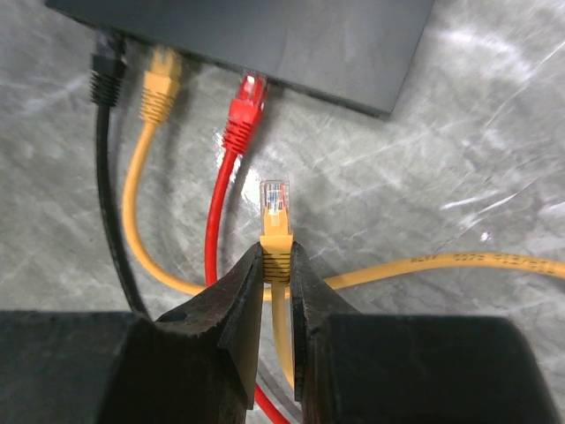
A string stretched from the black box at (x=264, y=36) to the red plug at (x=243, y=106) would measure 1.1 inches.
From the camera's viewpoint, the closer of the black box at (x=264, y=36) and point (x=151, y=342) is point (x=151, y=342).
The Euclidean distance from point (x=258, y=234) to point (x=400, y=33) measures 4.2 inches.
Relative to the camera, the red plug at (x=243, y=106) sits at a depth of 5.8 inches.
